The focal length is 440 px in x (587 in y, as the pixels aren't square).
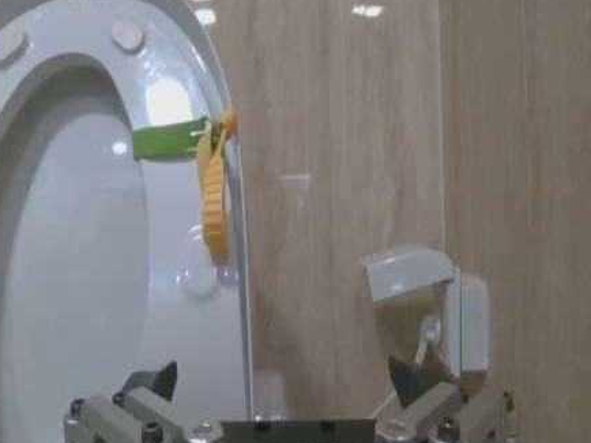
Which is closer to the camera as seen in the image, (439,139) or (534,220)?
(534,220)

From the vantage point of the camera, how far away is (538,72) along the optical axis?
459 millimetres

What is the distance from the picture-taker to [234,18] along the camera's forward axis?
71.0 centimetres

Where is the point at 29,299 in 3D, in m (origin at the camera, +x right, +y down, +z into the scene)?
(-0.273, 0.059, 0.431)

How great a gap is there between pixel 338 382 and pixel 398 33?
0.412m

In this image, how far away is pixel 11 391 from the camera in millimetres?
410

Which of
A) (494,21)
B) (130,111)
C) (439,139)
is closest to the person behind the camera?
(130,111)

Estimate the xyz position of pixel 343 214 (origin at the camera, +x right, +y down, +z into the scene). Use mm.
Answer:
(73, -9, 673)

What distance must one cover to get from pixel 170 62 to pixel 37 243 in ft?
0.653

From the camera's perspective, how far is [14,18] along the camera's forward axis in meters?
0.476

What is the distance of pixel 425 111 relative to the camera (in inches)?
26.89

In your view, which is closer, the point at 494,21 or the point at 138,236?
the point at 138,236

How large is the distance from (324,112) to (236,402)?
44.5cm

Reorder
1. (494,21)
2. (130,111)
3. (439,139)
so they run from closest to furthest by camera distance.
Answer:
(130,111), (494,21), (439,139)

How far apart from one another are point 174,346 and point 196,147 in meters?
0.133

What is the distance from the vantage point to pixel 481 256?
58.9 cm

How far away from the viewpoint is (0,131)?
0.425m

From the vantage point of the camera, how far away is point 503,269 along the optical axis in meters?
0.533

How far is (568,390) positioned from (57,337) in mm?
494

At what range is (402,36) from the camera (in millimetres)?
697

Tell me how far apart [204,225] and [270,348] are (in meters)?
0.356

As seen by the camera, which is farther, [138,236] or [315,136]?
[315,136]

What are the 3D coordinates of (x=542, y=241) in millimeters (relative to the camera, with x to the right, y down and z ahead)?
(250, 15, 457)
